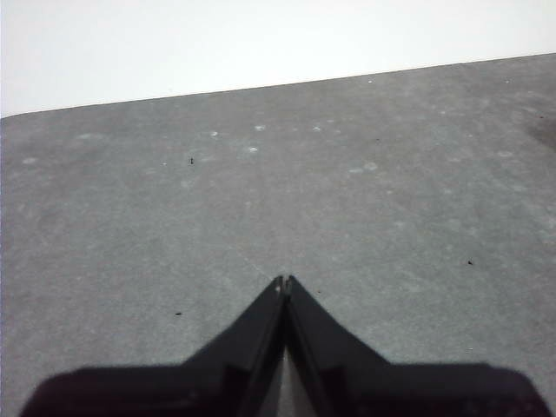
So how far away from us is the surface at [251, 237] in this picture?
Answer:
34.7 cm.
Please tell me the depth of the surface at [82, 339] as seen from the camera.
Answer:
26.5 cm.
In the actual world, the surface at [491, 198] is how far from the surface at [251, 237]?
Answer:
22.9 cm.
Which of the surface at [491, 198] and the surface at [143, 14] is the camera farther from?
Answer:
The surface at [143, 14].
The surface at [263, 250] is how far from the camera?
Answer:
33.0 cm.
How far is the surface at [76, 27] from where the picture was taken?
Answer:
62.5 cm.
Would you say the surface at [142, 321] sits under 10 cm away from the camera?
Answer:
No.
